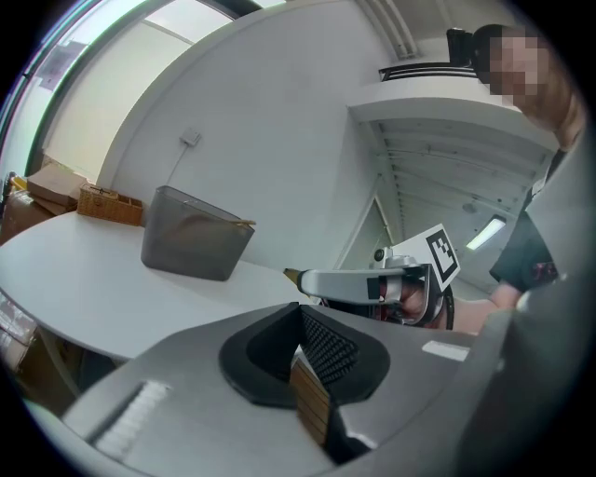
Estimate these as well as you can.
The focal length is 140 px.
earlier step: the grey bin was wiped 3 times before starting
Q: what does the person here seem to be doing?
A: they seem to be using hand-held grippers to work with things at a white table.
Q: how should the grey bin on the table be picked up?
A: grip it by its top rim and lift it slowly, keeping it level so nothing falls out.
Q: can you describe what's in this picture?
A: a fisheye view from a gripper shows a white table with a grey bin and a brown wicker basket, another gripper with a black and white marker, and a person off to the right in a white room.
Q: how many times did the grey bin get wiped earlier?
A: 3 times
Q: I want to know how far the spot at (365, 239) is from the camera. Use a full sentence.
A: In this image, the depth of the spot at (365, 239) is roughly 2.855 m.
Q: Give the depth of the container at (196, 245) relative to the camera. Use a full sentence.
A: The camera sees the container at (196, 245) at a depth of 0.391 m.
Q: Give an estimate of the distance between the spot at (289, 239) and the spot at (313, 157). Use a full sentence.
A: The distance from the spot at (289, 239) to the spot at (313, 157) is 0.733 m.
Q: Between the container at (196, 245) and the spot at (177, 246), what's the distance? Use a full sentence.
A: Taking depth into account, the container at (196, 245) and the spot at (177, 246) are 0.059 m apart.
